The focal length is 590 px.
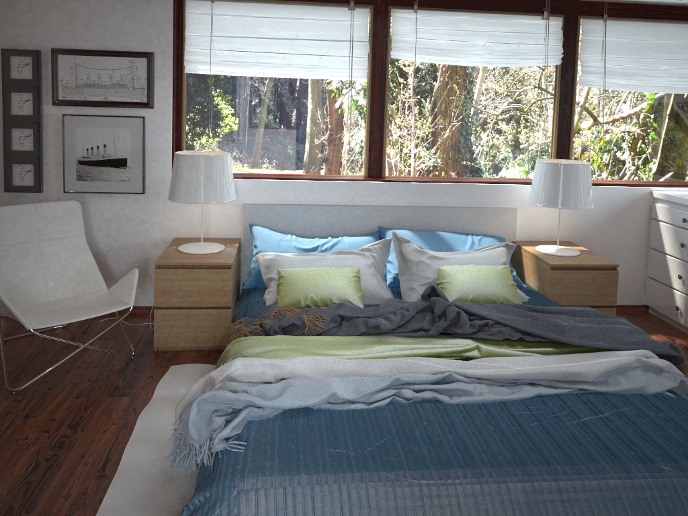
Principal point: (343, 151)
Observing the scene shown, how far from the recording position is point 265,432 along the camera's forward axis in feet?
6.49

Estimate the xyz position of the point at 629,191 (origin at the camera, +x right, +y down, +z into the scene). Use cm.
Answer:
(203, 28, 417)

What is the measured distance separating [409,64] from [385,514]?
2.93 metres

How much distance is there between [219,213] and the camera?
3888 millimetres

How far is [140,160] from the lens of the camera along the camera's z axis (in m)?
3.78

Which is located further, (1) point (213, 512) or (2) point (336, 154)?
(2) point (336, 154)

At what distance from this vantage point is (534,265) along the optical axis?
12.2 feet

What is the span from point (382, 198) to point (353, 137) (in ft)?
1.54

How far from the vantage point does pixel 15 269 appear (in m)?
3.18

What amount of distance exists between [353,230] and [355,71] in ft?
3.54

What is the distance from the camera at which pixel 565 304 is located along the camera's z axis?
3503 millimetres

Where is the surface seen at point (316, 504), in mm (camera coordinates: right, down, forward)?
(-78, 1010, 1677)

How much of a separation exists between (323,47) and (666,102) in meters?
2.54

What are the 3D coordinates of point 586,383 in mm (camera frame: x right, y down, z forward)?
(971, 929, 2345)

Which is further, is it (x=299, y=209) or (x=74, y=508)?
(x=299, y=209)

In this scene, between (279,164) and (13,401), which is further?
(279,164)

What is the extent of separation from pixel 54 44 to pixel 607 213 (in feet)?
12.8

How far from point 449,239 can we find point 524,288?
1.80ft

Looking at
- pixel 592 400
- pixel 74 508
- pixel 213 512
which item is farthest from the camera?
pixel 592 400

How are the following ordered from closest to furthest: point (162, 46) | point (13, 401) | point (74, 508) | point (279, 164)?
point (74, 508) → point (13, 401) → point (162, 46) → point (279, 164)

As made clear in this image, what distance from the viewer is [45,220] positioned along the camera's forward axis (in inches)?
132

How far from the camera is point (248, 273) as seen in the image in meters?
3.90

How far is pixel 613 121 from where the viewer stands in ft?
14.0
